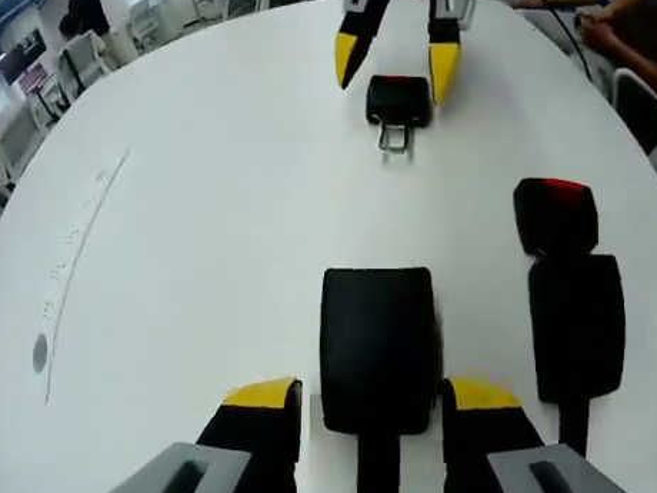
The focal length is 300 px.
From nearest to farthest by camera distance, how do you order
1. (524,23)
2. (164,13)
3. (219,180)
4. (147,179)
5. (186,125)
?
(219,180) < (147,179) < (186,125) < (524,23) < (164,13)

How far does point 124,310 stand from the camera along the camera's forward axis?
184 mm

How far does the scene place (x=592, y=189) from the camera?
0.158 m

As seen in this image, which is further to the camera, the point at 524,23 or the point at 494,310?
the point at 524,23

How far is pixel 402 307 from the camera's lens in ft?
0.388

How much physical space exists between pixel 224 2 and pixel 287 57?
5.998 ft

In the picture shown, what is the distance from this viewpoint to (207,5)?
2870 mm

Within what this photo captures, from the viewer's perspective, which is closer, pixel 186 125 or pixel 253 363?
pixel 253 363

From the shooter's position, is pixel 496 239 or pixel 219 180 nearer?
pixel 496 239

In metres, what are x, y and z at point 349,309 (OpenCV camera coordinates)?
(0.008, 0.026, 0.123)

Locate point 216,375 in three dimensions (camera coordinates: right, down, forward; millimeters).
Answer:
(-64, 72, 151)

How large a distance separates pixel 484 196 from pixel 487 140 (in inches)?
2.25

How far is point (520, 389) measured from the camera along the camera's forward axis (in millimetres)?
116

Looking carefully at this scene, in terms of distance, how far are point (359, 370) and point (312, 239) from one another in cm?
9.0

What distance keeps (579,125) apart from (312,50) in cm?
31.3

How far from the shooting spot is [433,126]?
0.211 m

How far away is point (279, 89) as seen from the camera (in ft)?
0.915

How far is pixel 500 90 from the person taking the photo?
8.85 inches

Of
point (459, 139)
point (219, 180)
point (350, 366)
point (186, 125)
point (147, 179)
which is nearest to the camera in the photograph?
point (350, 366)

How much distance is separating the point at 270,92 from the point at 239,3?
6.525 feet

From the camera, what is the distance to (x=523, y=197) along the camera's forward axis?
0.482ft

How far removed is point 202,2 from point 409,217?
457.2 cm

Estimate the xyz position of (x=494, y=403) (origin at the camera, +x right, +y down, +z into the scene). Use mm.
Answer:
(48, 49, 72)
